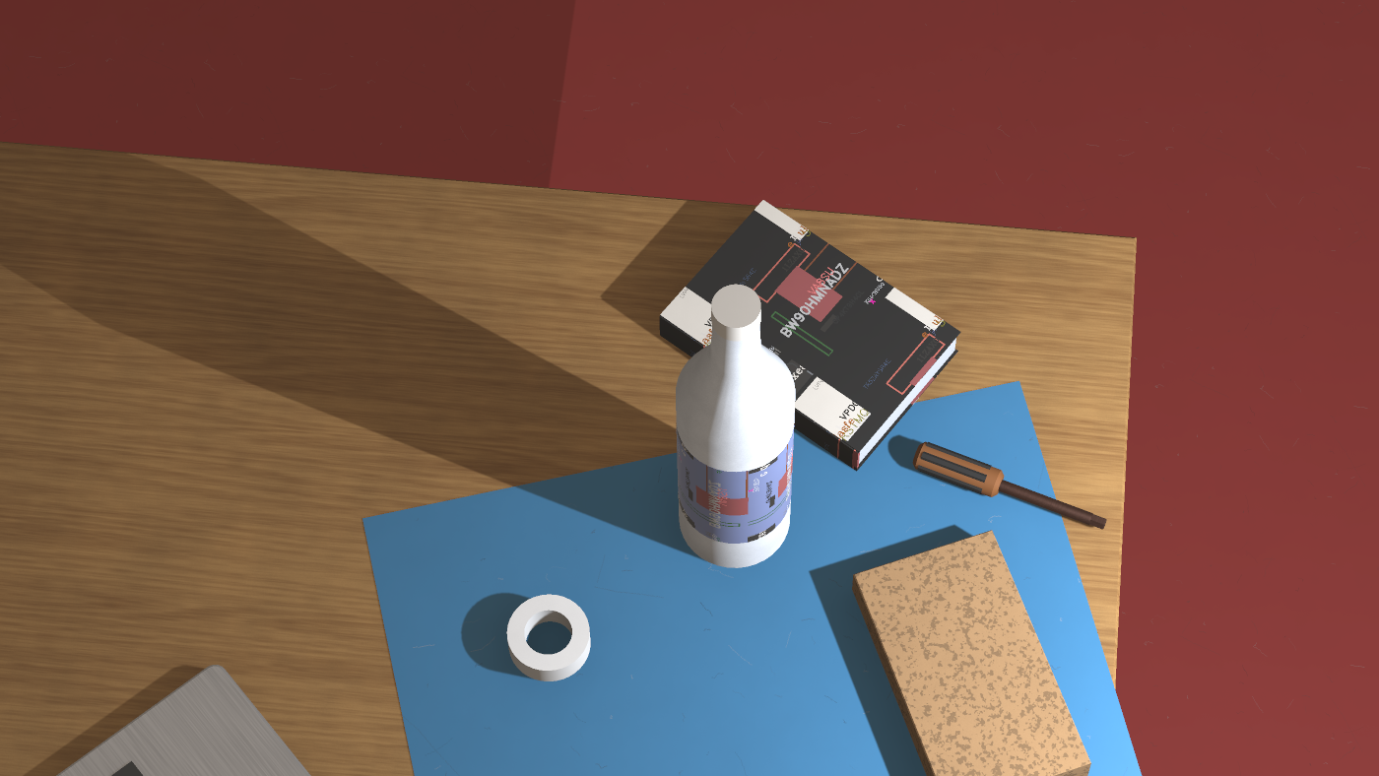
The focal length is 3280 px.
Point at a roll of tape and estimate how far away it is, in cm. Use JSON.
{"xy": [544, 614], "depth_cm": 219.8}
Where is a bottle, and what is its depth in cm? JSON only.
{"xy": [735, 438], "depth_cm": 205.7}
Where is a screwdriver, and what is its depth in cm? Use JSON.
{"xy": [989, 481], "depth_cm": 223.3}
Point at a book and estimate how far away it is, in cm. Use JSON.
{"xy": [821, 331], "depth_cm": 227.7}
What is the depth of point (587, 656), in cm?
219.7
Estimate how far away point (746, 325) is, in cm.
197.0
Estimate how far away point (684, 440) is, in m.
2.097
